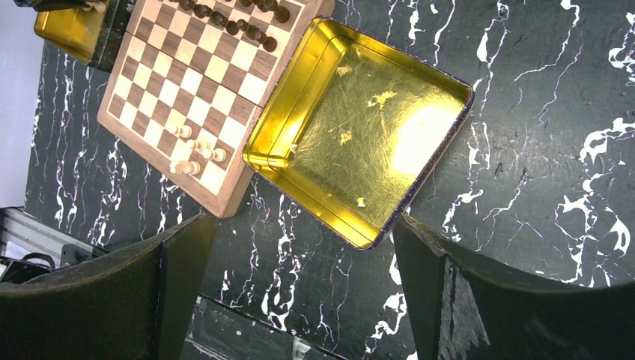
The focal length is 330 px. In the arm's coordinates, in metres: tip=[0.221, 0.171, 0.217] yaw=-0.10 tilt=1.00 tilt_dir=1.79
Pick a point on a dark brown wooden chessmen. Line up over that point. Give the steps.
Dark brown wooden chessmen: pixel (283, 20)
Going straight down, the gripper lands at: (396, 209)
Offset right in the picture ≈ -0.113 m
Offset up in the picture ≈ 0.210 m
Picture right, in the arm's axes = (cos(yaw), sin(yaw)) = (cos(-0.10), sin(-0.10)) = (0.995, -0.100)
Picture up, in the arm's axes = (-sin(yaw), cos(yaw)) = (0.100, 0.995)
Move = offset right × picture right + offset up × picture up = -0.113 × (0.995, -0.100) + 0.210 × (0.100, 0.995) = (-0.091, 0.220) m
Target = tip + move = (0.221, 0.171) + (-0.091, 0.220) = (0.130, 0.391) m
Length of the move = √((-0.091)² + 0.220²) = 0.238 m
Lined up to begin with (within 0.02 m)? 0.238 ≥ 0.02, so no
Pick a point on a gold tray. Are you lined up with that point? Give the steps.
Gold tray: pixel (365, 114)
Going straight down, the gripper lands at: (396, 209)
Offset right in the picture ≈ -0.029 m
Offset up in the picture ≈ 0.101 m
Picture right, in the arm's axes = (cos(yaw), sin(yaw)) = (cos(-0.10), sin(-0.10)) = (0.995, -0.100)
Picture up, in the arm's axes = (-sin(yaw), cos(yaw)) = (0.100, 0.995)
Move = offset right × picture right + offset up × picture up = -0.029 × (0.995, -0.100) + 0.101 × (0.100, 0.995) = (-0.019, 0.103) m
Target = tip + move = (0.221, 0.171) + (-0.019, 0.103) = (0.202, 0.274) m
Length of the move = √((-0.019)² + 0.103²) = 0.105 m
Lined up (within 0.02 m)? 0.105 ≥ 0.02, so no
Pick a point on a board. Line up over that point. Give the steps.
Board: pixel (195, 76)
Going straight down, the gripper lands at: (396, 209)
Offset right in the picture ≈ -0.244 m
Offset up in the picture ≈ 0.169 m
Picture right, in the arm's axes = (cos(yaw), sin(yaw)) = (cos(-0.10), sin(-0.10)) = (0.995, -0.100)
Picture up, in the arm's axes = (-sin(yaw), cos(yaw)) = (0.100, 0.995)
Move = offset right × picture right + offset up × picture up = -0.244 × (0.995, -0.100) + 0.169 × (0.100, 0.995) = (-0.226, 0.193) m
Target = tip + move = (0.221, 0.171) + (-0.226, 0.193) = (-0.005, 0.364) m
Length of the move = √((-0.226)² + 0.193²) = 0.297 m
Lined up to begin with (within 0.02 m)? 0.297 ≥ 0.02, so no
